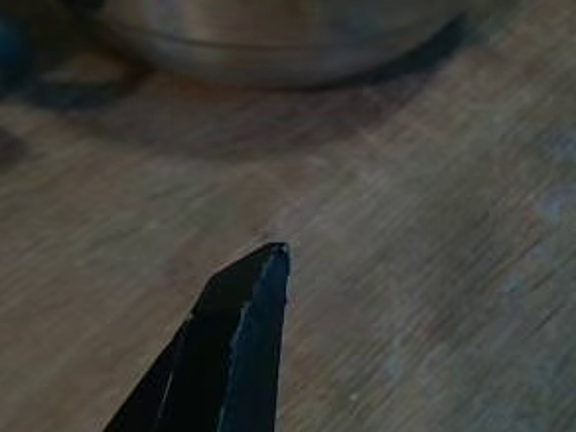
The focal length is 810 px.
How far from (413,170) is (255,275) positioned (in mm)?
155

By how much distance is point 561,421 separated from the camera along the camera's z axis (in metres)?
0.20

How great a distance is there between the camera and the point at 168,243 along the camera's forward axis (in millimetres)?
226

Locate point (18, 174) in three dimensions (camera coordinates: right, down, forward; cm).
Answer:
(-7.7, -1.2, 24.0)

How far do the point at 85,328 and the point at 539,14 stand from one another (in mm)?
192

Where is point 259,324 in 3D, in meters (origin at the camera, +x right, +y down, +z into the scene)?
(-0.003, 0.012, 0.092)

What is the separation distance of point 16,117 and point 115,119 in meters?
0.03

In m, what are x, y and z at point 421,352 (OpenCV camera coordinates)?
(0.035, 0.035, 0.208)

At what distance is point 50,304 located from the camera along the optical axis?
215mm

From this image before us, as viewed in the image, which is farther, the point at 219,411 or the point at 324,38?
the point at 324,38

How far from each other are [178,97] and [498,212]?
10.7 centimetres

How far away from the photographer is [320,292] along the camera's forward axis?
0.22 m

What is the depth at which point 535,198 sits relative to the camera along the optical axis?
0.781ft

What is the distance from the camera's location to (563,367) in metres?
0.20

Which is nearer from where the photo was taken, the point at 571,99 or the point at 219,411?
the point at 219,411

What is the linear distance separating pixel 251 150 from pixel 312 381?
7.6cm

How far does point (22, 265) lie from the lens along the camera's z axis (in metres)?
0.22

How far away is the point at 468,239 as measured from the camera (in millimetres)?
229

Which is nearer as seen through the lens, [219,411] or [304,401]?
[219,411]

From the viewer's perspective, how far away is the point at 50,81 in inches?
10.47

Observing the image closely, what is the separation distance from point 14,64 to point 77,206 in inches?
1.74
